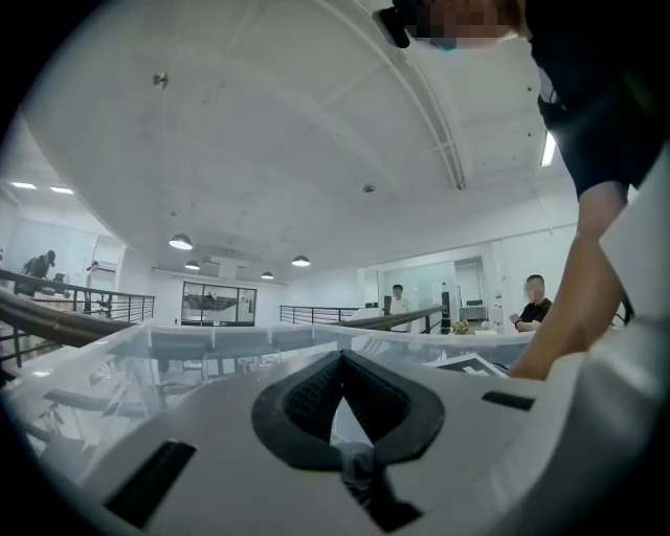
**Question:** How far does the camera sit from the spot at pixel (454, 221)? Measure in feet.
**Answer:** around 9.1 ft

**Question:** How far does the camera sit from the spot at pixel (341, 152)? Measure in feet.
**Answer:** around 7.7 ft

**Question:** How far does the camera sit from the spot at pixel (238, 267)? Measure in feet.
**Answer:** around 20.3 ft

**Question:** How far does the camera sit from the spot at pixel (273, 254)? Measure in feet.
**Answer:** around 21.6 ft

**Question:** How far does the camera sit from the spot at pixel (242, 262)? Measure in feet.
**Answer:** around 19.0 ft

